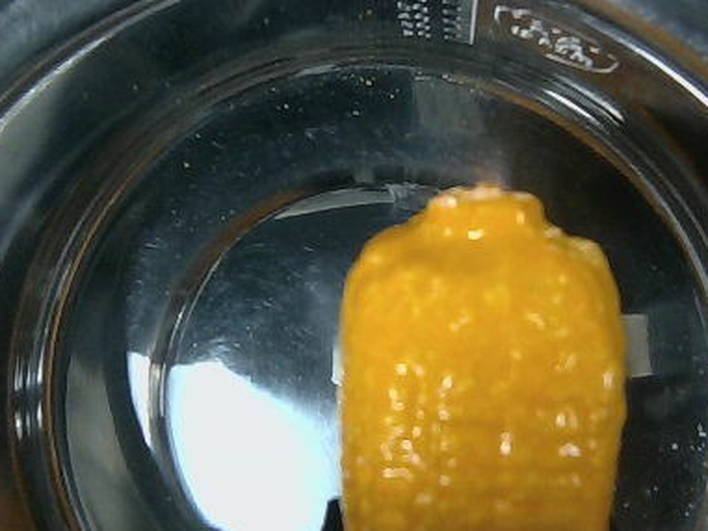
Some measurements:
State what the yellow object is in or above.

a clear glass dish

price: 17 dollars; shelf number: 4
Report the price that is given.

17 dollars

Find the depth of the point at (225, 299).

about 25.1 cm

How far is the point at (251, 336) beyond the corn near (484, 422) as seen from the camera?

about 13.4 cm

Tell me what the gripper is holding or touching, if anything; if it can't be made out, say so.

can't tell, the gripper isn't clearly visible

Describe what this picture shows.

A yellow, bumpy object that looks like a piece of corn is seen close up over a clear, round glass dish with bright reflections.

